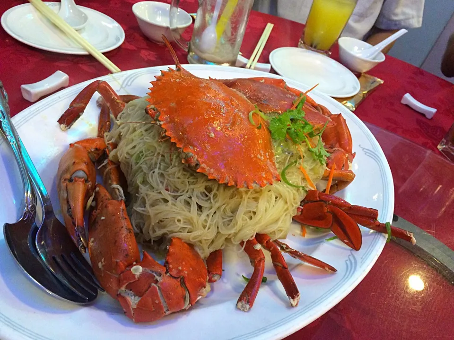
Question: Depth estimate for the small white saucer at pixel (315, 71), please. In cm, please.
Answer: 68.1 cm

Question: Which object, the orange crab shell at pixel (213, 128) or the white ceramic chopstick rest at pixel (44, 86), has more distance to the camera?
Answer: The white ceramic chopstick rest

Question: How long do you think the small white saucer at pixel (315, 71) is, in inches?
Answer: 6.5 in

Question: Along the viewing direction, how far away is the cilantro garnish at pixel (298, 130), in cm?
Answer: 44.9 cm

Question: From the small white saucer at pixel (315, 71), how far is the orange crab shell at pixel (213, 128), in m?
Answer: 0.357 m

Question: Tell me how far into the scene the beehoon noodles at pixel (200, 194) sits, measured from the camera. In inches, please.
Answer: 16.1 in

